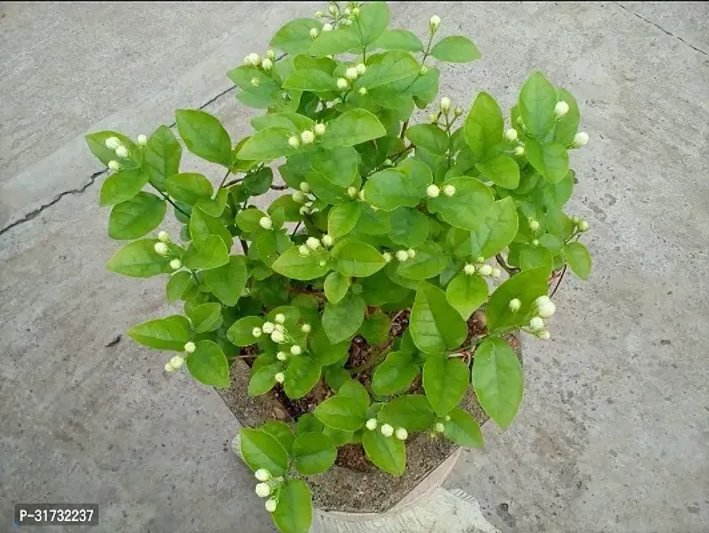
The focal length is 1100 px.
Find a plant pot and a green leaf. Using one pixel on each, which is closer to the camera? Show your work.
Plant pot: pixel (365, 476), depth: about 96.2 cm
Green leaf: pixel (497, 380), depth: about 79.2 cm
Depths: 79.2 < 96.2
Closer to the camera: green leaf
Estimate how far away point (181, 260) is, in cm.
86.6
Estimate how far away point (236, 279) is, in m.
0.881
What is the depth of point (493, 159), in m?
0.852
